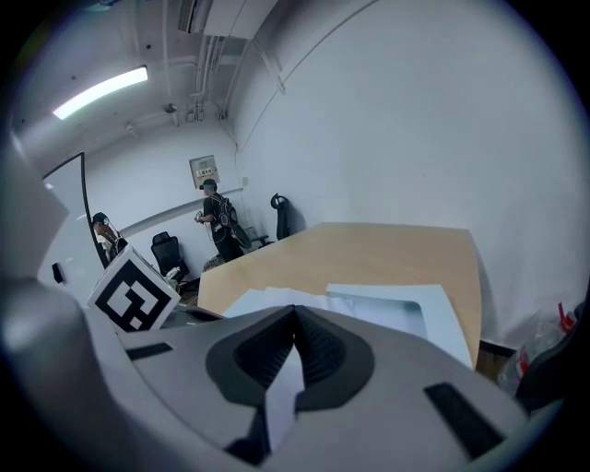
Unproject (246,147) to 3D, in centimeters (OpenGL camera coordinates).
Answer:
(-84.2, 147.5, -200.9)

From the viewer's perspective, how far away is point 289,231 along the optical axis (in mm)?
1820

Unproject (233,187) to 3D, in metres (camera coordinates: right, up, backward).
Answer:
(-1.250, 0.947, -2.517)

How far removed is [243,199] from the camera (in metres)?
2.66

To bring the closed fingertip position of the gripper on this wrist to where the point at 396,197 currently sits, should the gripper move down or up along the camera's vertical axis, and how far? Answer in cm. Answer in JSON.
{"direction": "up", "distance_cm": 27.2}

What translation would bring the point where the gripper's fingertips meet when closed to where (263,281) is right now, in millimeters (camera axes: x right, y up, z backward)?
(-126, -128, -415)

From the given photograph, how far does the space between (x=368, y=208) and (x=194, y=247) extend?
293.4cm

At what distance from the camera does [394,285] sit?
32.7 cm

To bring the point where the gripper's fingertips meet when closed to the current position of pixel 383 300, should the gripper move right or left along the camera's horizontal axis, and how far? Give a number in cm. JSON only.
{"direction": "right", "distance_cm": 17.5}

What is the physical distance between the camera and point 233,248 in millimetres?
2146

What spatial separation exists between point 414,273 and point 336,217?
2.722ft

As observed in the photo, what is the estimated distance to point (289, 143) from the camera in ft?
3.99

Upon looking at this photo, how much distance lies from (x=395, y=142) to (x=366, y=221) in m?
0.53

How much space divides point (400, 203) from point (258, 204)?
2.12m

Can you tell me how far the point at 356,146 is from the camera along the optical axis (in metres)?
0.76

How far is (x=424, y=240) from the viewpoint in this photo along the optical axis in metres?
0.48

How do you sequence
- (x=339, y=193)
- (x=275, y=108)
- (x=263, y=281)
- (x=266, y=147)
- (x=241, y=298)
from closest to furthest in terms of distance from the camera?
1. (x=241, y=298)
2. (x=263, y=281)
3. (x=339, y=193)
4. (x=275, y=108)
5. (x=266, y=147)

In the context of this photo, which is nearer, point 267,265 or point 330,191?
point 267,265

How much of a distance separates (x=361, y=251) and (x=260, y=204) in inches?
80.36

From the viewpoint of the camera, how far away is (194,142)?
6.511 ft

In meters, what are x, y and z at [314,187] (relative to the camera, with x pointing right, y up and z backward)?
(0.157, 0.429, -1.196)

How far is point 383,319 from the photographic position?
226 millimetres

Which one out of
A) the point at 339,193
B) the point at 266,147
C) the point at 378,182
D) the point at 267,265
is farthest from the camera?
the point at 266,147

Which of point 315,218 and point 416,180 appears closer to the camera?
point 416,180

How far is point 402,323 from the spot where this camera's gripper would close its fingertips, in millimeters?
255

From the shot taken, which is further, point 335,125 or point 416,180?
point 335,125

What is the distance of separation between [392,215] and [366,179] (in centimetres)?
27.8
